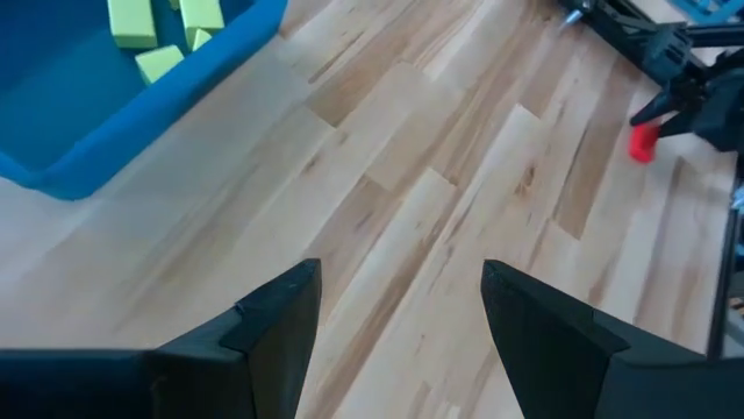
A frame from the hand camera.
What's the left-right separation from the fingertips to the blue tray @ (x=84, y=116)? Left: 22.8 cm.
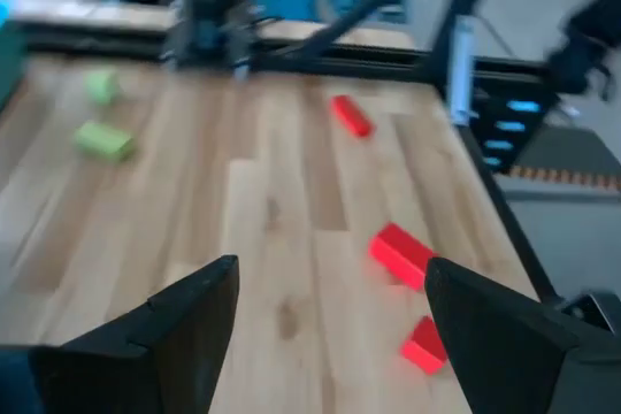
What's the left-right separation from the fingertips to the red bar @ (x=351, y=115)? Right: 5.0 cm.
